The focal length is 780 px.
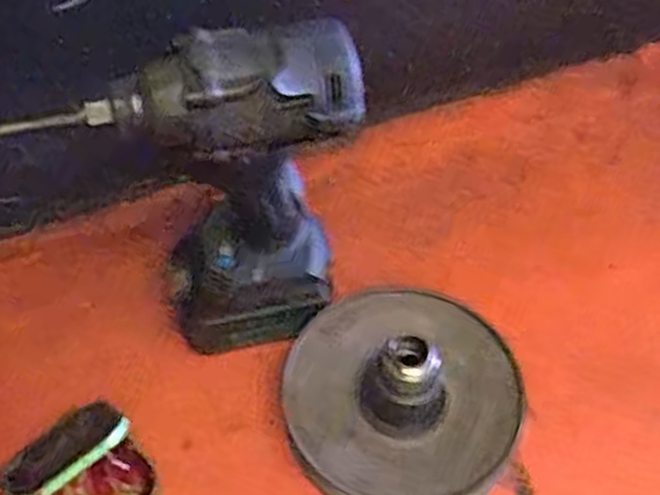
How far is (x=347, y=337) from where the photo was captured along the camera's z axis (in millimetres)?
561

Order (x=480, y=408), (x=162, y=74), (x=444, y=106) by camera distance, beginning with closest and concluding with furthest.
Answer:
1. (x=162, y=74)
2. (x=480, y=408)
3. (x=444, y=106)

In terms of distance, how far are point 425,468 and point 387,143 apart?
0.308m

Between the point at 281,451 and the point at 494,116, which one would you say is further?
the point at 494,116

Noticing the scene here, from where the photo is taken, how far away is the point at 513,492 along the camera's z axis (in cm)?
52.2

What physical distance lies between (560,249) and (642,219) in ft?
0.251

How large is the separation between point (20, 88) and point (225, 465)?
29.4 cm

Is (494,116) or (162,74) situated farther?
(494,116)

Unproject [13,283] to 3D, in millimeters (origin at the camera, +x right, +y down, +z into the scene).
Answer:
(-246, 28, 601)

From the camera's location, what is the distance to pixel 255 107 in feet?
1.311

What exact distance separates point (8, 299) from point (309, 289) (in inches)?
9.37

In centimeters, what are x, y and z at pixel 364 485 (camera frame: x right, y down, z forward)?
(2.3, 15.8, 52.0)

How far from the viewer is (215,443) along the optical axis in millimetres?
542

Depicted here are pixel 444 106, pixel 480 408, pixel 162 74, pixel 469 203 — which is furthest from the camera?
pixel 444 106

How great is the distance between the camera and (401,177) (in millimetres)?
687

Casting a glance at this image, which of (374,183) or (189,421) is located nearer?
(189,421)

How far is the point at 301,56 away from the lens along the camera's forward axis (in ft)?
1.342

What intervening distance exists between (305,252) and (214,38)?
0.517ft

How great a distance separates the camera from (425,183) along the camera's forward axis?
0.686m

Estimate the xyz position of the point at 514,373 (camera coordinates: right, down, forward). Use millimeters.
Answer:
(125, 86, 532)

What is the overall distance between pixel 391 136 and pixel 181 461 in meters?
0.346

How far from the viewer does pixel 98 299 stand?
60.6 cm

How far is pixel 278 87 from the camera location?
397 mm
